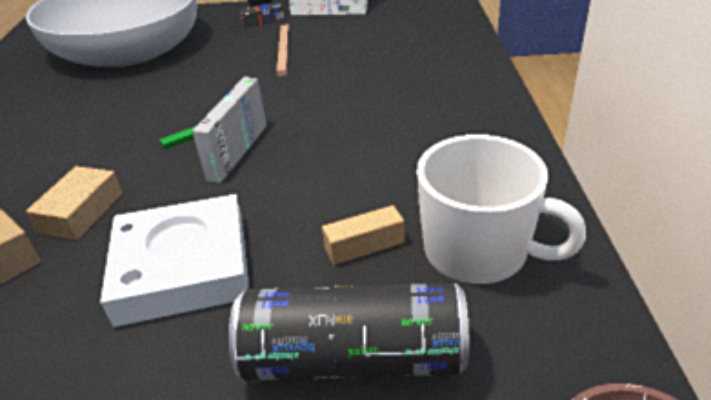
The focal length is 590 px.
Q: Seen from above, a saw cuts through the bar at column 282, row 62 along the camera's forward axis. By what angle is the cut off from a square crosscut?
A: 86 deg
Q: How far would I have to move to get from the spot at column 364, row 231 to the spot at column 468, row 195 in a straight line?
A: 0.090 m
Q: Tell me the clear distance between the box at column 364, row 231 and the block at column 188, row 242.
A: 0.059 m
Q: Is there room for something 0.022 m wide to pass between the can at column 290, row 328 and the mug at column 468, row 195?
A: yes
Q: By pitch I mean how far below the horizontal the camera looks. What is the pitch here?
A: 39 deg
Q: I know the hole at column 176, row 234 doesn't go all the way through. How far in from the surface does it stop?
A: 0.008 m
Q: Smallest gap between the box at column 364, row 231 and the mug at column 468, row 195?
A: 0.013 m
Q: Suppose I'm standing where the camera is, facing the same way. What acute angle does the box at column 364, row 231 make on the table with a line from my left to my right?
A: 20 deg
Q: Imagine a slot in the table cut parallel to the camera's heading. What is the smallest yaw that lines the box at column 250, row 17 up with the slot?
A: 68 deg
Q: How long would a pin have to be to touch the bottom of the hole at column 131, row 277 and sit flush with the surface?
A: 0.009 m
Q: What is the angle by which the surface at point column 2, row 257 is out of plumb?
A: 0 deg
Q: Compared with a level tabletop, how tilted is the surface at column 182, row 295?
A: 89 deg
